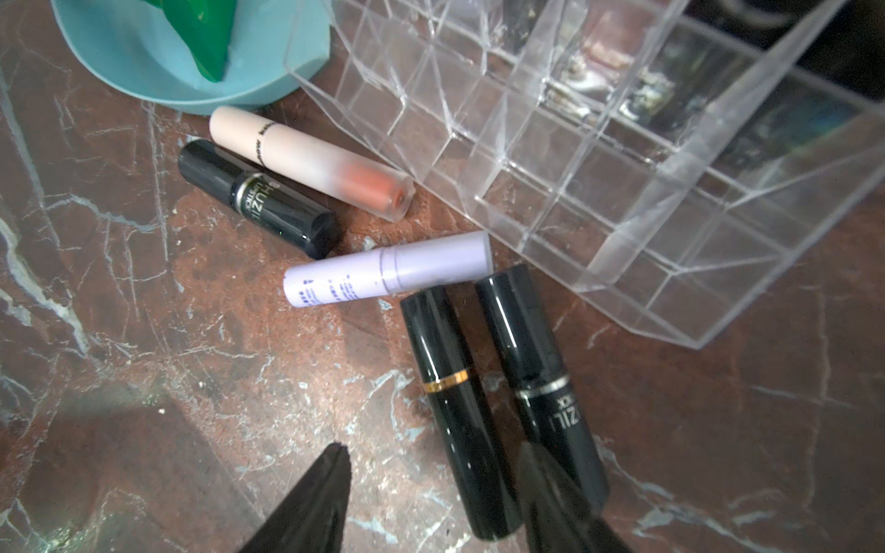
What translation vector, in centimetres, points from the camera to the black lipstick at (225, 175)? Axes: x right, y up, z forward.
-8.5, 4.0, 12.9
